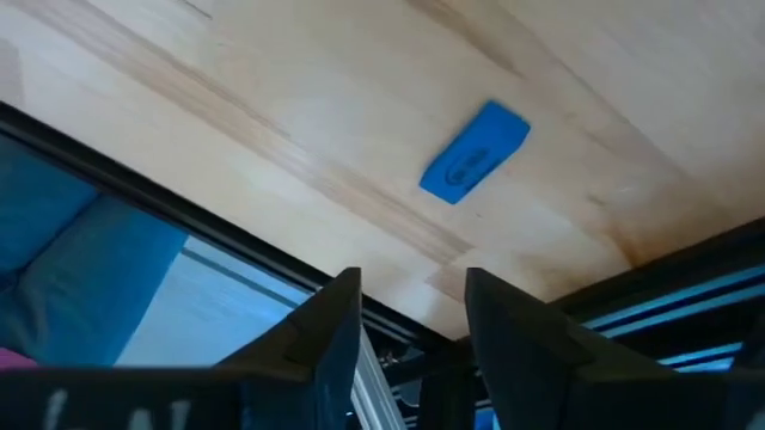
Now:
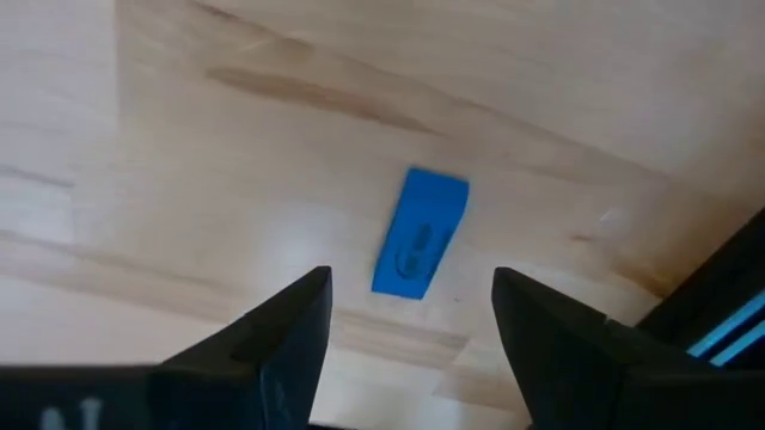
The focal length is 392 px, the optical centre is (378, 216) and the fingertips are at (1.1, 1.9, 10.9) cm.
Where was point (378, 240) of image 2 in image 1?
[438, 147]
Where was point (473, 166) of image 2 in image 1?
[540, 115]
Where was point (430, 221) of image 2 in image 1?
[488, 147]
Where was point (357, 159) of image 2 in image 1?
[452, 78]
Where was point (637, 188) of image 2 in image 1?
[657, 174]
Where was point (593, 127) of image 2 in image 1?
[648, 115]
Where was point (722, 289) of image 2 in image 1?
[680, 272]
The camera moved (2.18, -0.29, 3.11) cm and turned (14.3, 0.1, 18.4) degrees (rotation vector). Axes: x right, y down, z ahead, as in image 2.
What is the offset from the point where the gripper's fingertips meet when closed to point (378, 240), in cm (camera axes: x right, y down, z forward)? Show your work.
Same point in image 1: (438, 147)
Lens distortion: small
Corrected for the turn = (438, 147) rotated by (-14.3, -0.1, -18.4) degrees = (427, 229)
Disparity in x = 427 - 378 = 49 px
Pixels from centre = 427 - 378 = 49 px
Depth = (focal length * move right - pixels from centre * move ahead) / disparity = (392 * 2.18 - 49 * 3.11) / 49 = (854.56 - 152.39) / 49 = 702.17 / 49 = 14.3 cm
Right of the camera = (x - centre x) * depth / focal length = (378 - 378) * 14.3 / 392 = 0.0 cm
Down from the camera = (y - centre y) * depth / focal length = (240 - 216) * 14.3 / 392 = 0.9 cm
Offset = (right, down, depth) - fingertips = (0.0, 0.9, 14.3) - (1.1, 1.9, 10.9) = (-1.1, -1.0, 3.4) cm
Between the fingers? no
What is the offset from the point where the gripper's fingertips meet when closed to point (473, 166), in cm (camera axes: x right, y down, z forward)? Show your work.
Same point in image 1: (540, 115)
Lens distortion: small
Corrected for the turn = (540, 115) rotated by (-14.3, -0.1, -18.4) degrees = (509, 170)
Disparity in x = 509 - 473 = 36 px
Pixels from centre = 509 - 378 = 131 px
Depth = (focal length * move right - pixels from centre * move ahead) / disparity = (392 * 2.18 - 131 * 3.11) / 36 = (854.56 - 407.41) / 36 = 447.15 / 36 = 12.4 cm
Right of the camera = (x - centre x) * depth / focal length = (473 - 378) * 12.4 / 392 = 3.0 cm
Down from the camera = (y - centre y) * depth / focal length = (166 - 216) * 12.4 / 392 = -1.6 cm
Offset = (right, down, depth) - fingertips = (3.0, -1.6, 12.4) - (1.1, 1.9, 10.9) = (1.9, -3.5, 1.5) cm
Between the fingers? no
